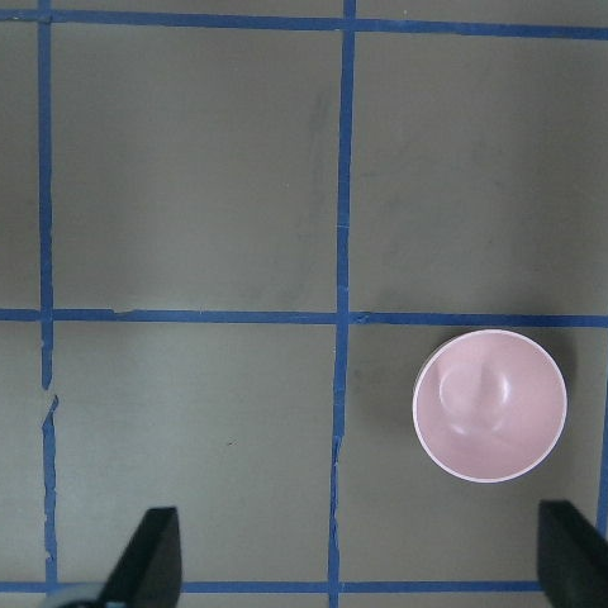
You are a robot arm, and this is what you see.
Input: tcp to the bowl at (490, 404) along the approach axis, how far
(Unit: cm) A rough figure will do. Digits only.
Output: 34
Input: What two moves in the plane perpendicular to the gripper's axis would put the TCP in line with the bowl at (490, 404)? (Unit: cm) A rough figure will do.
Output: 14 to the right and 6 down
